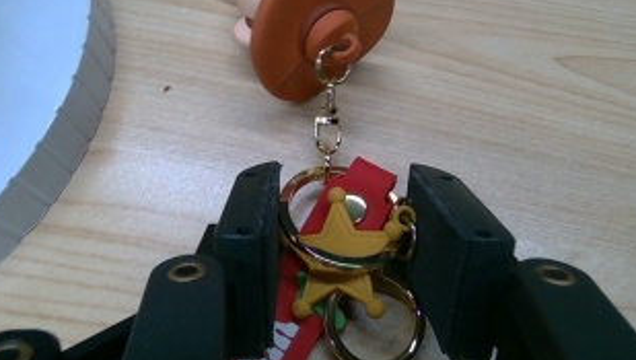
spatial distance the red strap located at [305, 332] to the brown cowboy hat located at [315, 19]: 0.07 metres.
distance from camera to the surface at [198, 134]: 0.12 metres.
the red strap located at [305, 332] camera range: 0.09 metres.
z offset the surface at [546, 33] from the brown cowboy hat located at [315, 19]: 0.04 metres.
